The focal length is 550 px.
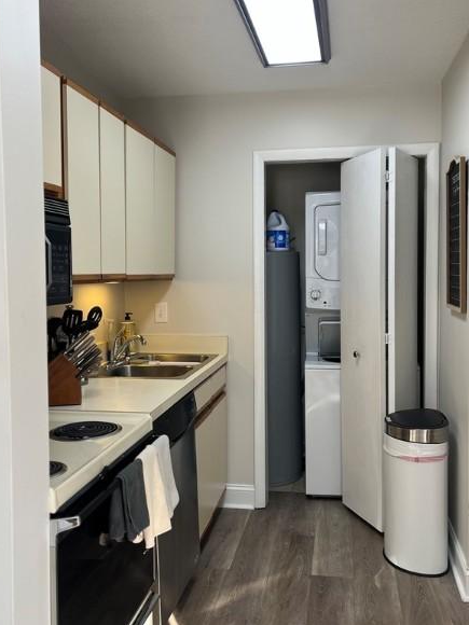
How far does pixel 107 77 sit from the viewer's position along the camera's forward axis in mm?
2896

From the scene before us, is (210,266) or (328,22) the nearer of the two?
(328,22)

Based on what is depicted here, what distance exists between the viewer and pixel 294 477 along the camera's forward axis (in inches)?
148

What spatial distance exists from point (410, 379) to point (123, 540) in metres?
1.97

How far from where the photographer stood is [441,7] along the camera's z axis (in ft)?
6.93

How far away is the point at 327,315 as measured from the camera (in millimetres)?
3806

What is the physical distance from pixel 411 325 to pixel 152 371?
1.45 meters

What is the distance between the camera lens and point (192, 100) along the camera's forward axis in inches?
127

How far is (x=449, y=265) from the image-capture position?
2.74 metres

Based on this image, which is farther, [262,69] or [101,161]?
[262,69]

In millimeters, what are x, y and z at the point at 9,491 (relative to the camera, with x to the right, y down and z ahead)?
(-439, 349, 1092)

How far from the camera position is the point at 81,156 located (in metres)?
2.05

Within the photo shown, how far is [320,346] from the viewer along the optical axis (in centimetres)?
377

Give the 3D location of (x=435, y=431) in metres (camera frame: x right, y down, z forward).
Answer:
(0.93, 0.55, 2.55)

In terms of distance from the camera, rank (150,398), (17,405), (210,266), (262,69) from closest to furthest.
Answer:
(17,405) → (150,398) → (262,69) → (210,266)

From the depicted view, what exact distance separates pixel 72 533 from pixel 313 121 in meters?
2.55

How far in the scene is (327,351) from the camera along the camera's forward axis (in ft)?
12.3

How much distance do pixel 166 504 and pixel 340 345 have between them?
6.85 ft

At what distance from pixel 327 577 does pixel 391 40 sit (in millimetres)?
2470

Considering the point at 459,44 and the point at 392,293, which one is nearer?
the point at 459,44

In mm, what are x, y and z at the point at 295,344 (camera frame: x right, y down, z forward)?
(422, 216, 3761)

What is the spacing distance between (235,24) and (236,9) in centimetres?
14

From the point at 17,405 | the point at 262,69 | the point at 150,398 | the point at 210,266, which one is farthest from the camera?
the point at 210,266
